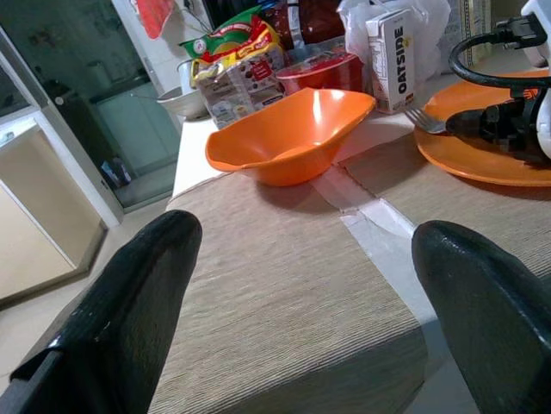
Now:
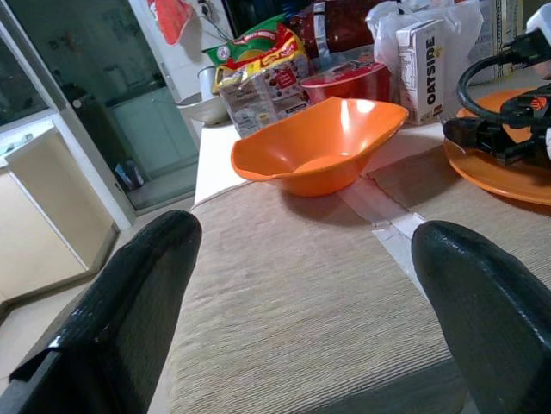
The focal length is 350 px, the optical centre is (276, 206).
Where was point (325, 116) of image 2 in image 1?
[299, 106]
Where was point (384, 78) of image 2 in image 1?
[356, 69]
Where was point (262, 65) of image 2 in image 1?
[237, 58]
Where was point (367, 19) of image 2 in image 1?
[338, 10]
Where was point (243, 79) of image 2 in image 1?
[218, 72]
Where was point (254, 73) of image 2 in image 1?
[229, 66]
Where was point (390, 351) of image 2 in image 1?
[348, 329]
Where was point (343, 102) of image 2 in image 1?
[316, 92]
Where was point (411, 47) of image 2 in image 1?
[380, 37]
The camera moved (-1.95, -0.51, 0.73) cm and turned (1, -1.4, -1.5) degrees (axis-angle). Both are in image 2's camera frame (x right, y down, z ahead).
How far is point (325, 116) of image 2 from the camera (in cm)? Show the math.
In image 1: (299, 106)
Lens distortion: small
Corrected for the turn = (299, 106) rotated by (-1, 1.4, 1.5) degrees = (310, 113)
Parallax in x = 310 - 325 = -15 px
Pixels from centre = 310 - 276 = 34 px
Depth = (focal length · move right - pixels from centre · move ahead) / parallax = (350 · (-1.95) - 34 · 0.73) / (-15) = (-682.5 - 24.82) / (-15) = -707.32 / (-15) = 47.2 cm
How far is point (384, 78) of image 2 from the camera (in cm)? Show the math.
In image 1: (356, 69)
Lens distortion: small
Corrected for the turn = (356, 69) rotated by (-1, 1.4, 1.5) degrees = (368, 77)
Parallax in x = 368 - 384 = -16 px
Pixels from centre = 368 - 276 = 92 px
Depth = (focal length · move right - pixels from centre · move ahead) / parallax = (350 · (-1.95) - 92 · 0.73) / (-16) = (-682.5 - 67.16) / (-16) = -749.66 / (-16) = 46.9 cm
